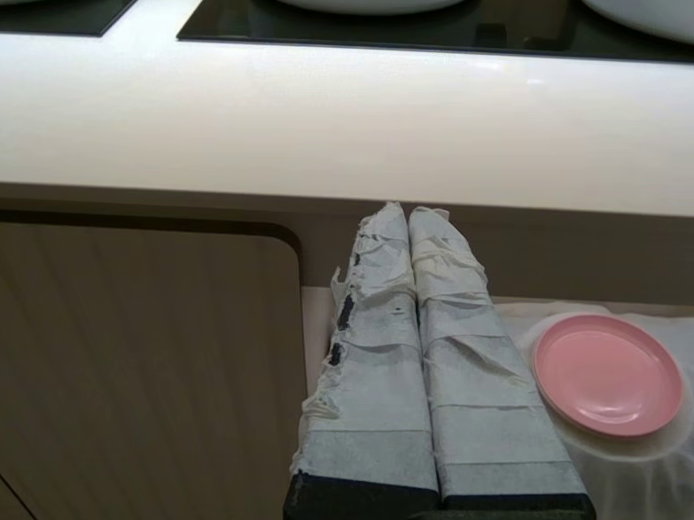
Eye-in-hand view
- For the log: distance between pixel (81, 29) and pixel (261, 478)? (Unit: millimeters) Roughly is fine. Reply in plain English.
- The vector from pixel (81, 29) to pixel (261, 478) has a length of 575 mm.
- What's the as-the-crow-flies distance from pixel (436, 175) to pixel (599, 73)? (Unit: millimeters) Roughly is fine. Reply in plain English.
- As the crow flies, pixel (436, 175) to pixel (599, 73) is 272 mm.
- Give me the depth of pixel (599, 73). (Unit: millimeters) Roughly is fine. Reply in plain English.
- The range from the camera to pixel (599, 73) is 595 mm.
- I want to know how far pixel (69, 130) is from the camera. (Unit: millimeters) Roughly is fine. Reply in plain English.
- Pixel (69, 130) has a depth from the camera of 494 mm.
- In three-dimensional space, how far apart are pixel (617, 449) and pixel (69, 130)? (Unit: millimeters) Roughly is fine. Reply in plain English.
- The distance from pixel (617, 449) to pixel (69, 130) is 735 mm.
